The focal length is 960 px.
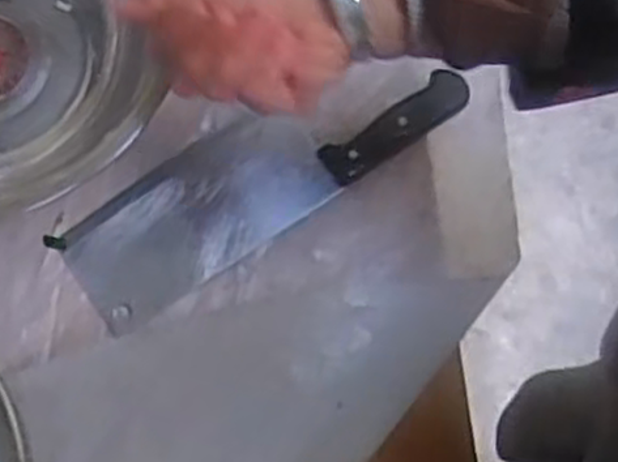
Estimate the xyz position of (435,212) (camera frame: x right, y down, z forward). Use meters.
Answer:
(0.084, -0.013, 0.643)

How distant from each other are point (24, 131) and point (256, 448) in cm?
26.4

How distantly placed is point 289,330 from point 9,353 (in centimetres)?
18.7

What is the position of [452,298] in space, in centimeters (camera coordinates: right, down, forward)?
(7.9, 3.7, 54.0)

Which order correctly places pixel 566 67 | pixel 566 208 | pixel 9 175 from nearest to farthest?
1. pixel 566 67
2. pixel 9 175
3. pixel 566 208

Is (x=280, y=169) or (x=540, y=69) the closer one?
(x=540, y=69)

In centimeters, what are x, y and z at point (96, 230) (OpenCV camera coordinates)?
(-13.8, -0.1, 61.5)

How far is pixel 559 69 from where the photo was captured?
0.47m

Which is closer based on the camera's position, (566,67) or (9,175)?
(566,67)

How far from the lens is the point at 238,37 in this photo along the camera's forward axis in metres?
0.45

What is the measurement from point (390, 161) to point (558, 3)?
0.747 ft

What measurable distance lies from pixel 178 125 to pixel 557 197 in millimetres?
1144

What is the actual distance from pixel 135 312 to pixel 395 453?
0.18 metres

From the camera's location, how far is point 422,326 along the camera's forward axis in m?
0.53

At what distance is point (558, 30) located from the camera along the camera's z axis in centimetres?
44.3

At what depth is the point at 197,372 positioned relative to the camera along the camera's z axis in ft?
1.71

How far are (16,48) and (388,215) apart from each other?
0.913 feet

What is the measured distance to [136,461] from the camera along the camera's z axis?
1.672 ft

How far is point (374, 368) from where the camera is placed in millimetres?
522

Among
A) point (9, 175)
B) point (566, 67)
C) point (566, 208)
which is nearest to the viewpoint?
point (566, 67)

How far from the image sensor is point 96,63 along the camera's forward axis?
2.044 ft

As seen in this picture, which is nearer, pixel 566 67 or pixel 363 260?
pixel 566 67

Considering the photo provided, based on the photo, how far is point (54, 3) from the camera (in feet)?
2.13
